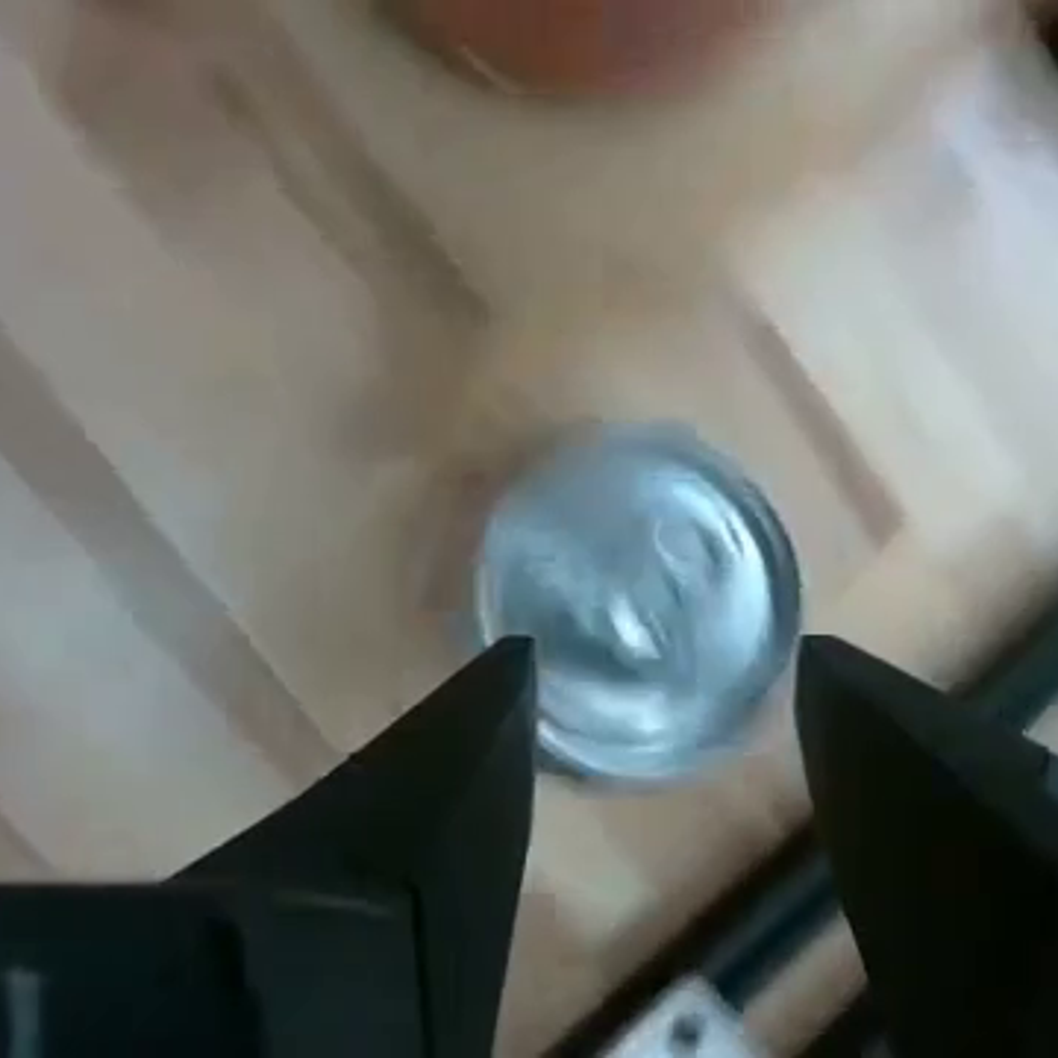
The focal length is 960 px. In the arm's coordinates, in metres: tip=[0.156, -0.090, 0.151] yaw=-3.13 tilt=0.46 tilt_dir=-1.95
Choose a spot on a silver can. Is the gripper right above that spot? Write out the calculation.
Silver can: pixel (645, 721)
Spot straight below the gripper: (527, 623)
Offset right in the image ≈ 0.004 m
Offset up in the image ≈ -0.009 m
Image right, in the arm's axes = (cos(yaw), sin(yaw)) = (cos(-3.13), sin(-3.13)) = (-1.000, -0.012)
Image up, in the arm's axes = (-sin(yaw), cos(yaw)) = (0.012, -1.000)
Move = offset right × image right + offset up × image up = 0.004 × (-1.000, -0.012) + (-0.009) × (0.012, -1.000) = (-0.004, 0.009) m
Target = tip + move = (0.156, -0.090) + (-0.004, 0.009) = (0.152, -0.081) m
Length of the move = √((-0.004)² + 0.009²) = 0.010 m
Lined up (within 0.02 m)? 0.010 < 0.02, so yes
